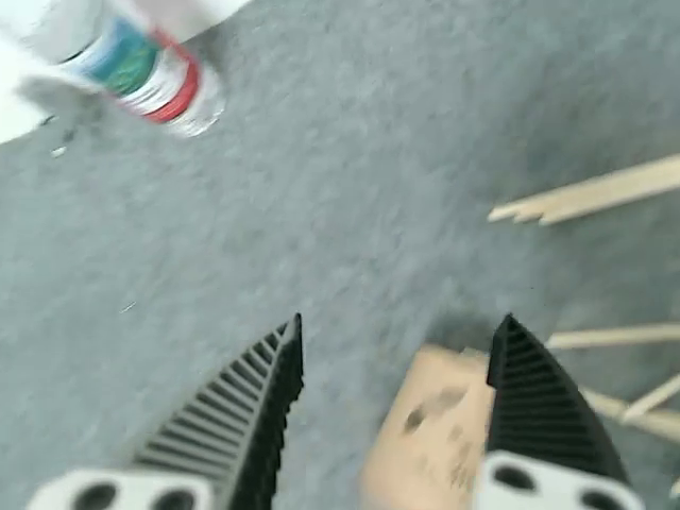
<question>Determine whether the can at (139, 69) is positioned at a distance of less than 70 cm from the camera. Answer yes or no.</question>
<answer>yes</answer>
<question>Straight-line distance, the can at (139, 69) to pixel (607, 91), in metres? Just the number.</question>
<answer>0.294</answer>
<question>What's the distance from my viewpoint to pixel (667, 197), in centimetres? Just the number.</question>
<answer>26.8</answer>
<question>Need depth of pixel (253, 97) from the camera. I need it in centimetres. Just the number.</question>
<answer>37.2</answer>
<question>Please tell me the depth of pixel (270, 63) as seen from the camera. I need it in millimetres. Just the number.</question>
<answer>371</answer>
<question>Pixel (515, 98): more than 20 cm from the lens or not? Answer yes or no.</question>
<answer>yes</answer>
